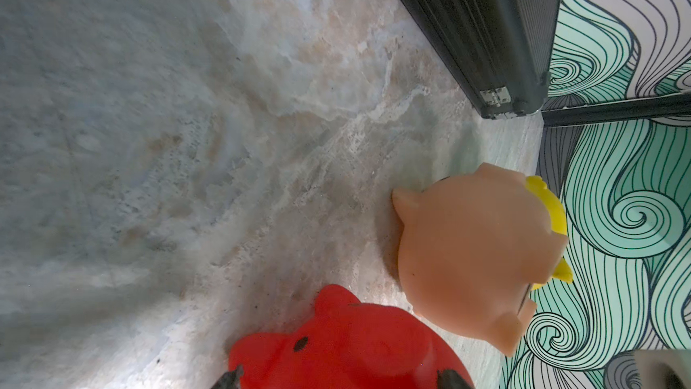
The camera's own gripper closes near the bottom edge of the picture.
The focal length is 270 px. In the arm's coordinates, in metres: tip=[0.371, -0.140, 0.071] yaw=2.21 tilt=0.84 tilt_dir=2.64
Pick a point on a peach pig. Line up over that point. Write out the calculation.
Peach pig: at (473, 255)
Where the gripper would land: (335, 380)
Offset right in the picture ≈ 0.118 m
Offset up in the picture ≈ 0.021 m
Picture right, in the arm's axes = (cos(yaw), sin(yaw)) = (cos(2.21), sin(2.21)) = (-0.597, 0.803)
Picture up, in the arm's axes = (-sin(yaw), cos(yaw)) = (-0.803, -0.597)
Move = offset right * picture right + offset up * picture up = 0.118 * (-0.597, 0.803) + 0.021 * (-0.803, -0.597) = (-0.087, 0.082) m
Target = tip + move = (0.371, -0.140) + (-0.087, 0.082) = (0.284, -0.058) m
Distance to move = sqrt((-0.087)^2 + 0.082^2) = 0.120 m
Lined up before the move (within 0.02 m)? 0.120 >= 0.02, so no
